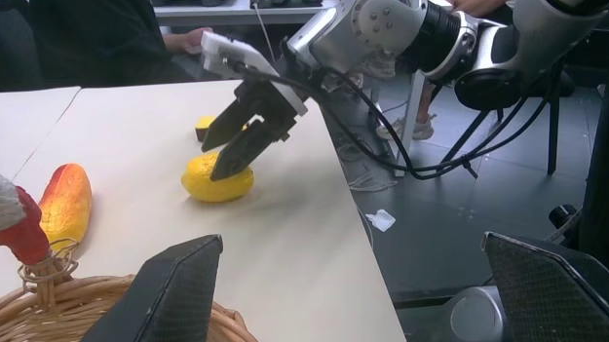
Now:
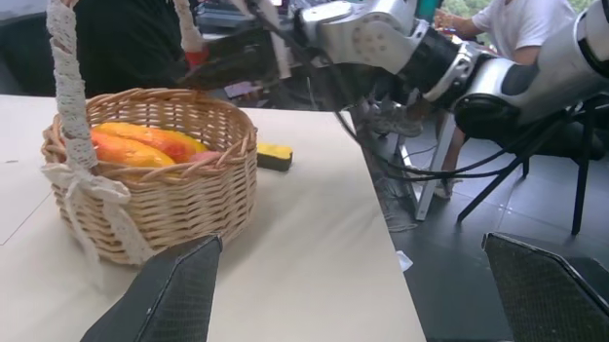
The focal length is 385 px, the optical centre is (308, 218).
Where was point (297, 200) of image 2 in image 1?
[262, 175]
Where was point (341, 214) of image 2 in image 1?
[306, 185]
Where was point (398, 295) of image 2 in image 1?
[365, 258]
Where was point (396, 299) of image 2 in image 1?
[363, 262]
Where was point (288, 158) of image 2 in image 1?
hidden
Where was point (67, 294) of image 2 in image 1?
hidden
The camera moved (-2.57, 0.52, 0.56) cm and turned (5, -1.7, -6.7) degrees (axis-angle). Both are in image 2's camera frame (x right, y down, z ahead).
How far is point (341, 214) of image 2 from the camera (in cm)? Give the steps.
Same point in image 1: (306, 185)
Lens distortion: small
With the camera's turn undone = (306, 185) rotated by (-5, 1.7, 6.7) degrees = (319, 219)
Shift in x = 319 - 341 = -22 px
Pixels from centre = 319 - 308 = 11 px
Depth = (focal length × move right - pixels from centre × move ahead) / shift = (385 × (-2.57) - 11 × 0.56) / (-22) = (-989.45 - 6.16) / (-22) = -995.61 / (-22) = 45.3 cm
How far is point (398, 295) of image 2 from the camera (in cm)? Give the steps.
Same point in image 1: (365, 258)
Lens distortion: small
With the camera's turn undone = (365, 258) rotated by (-5, 1.7, 6.7) degrees = (370, 300)
Shift in x = 370 - 398 = -28 px
Pixels from centre = 370 - 308 = 62 px
Depth = (focal length × move right - pixels from centre × move ahead) / shift = (385 × (-2.57) - 62 × 0.56) / (-28) = (-989.45 - 34.72) / (-28) = -1024.17 / (-28) = 36.6 cm
